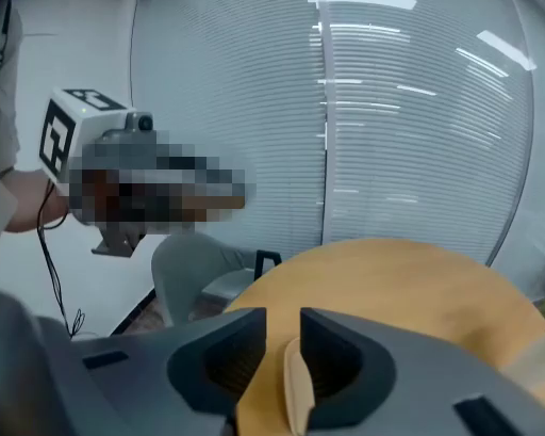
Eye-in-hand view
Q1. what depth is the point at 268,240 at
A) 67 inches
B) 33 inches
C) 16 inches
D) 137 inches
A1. B

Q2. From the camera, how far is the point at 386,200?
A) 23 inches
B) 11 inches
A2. A

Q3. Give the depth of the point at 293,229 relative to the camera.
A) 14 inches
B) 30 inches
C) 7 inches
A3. B

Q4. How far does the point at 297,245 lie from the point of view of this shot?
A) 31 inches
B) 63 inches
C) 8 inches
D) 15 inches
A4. A

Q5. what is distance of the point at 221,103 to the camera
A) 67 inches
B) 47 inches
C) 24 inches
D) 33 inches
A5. C

